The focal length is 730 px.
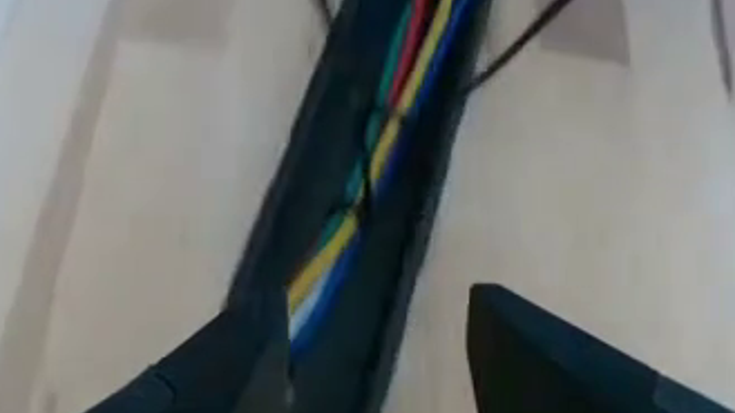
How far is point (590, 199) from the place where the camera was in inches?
11.40

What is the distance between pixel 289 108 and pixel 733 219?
0.601 ft

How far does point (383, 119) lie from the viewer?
0.922 feet

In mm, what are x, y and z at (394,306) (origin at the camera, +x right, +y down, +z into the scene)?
(9, 35, 252)

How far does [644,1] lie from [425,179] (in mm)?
150

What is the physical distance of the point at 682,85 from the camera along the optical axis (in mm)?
323

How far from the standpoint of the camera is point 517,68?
308 millimetres

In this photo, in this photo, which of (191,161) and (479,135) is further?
(479,135)

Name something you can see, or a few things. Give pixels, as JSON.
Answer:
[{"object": "cables", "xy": [409, 21]}]

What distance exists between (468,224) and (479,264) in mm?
16

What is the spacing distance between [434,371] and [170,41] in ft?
0.525

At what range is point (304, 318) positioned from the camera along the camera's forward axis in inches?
9.57

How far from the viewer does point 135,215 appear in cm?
24.8

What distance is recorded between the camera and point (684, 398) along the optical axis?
72 mm

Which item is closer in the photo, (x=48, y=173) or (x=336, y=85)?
(x=48, y=173)

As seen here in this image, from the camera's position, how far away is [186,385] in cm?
7.0

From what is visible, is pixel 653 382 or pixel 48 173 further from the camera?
pixel 48 173

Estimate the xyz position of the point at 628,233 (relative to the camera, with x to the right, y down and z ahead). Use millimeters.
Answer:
(100, 10, 287)
